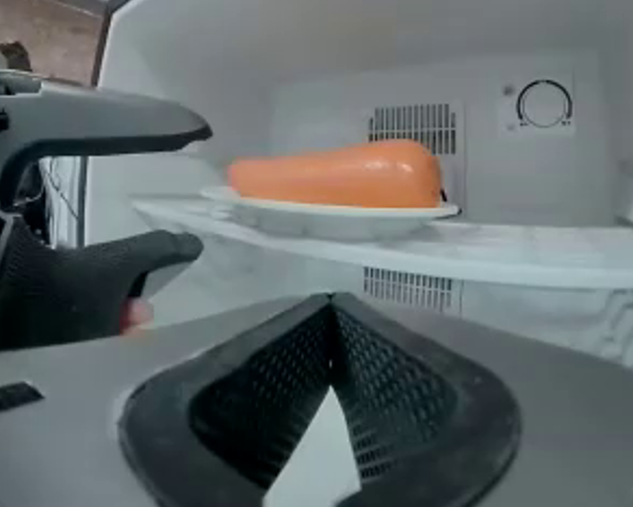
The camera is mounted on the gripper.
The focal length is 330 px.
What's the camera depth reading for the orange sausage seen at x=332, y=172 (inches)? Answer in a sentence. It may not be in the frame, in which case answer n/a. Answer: From the viewpoint of this photo, the orange sausage seen at x=332, y=172 is 6.9 in away.
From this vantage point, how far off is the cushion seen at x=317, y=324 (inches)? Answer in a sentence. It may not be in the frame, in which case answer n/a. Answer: n/a
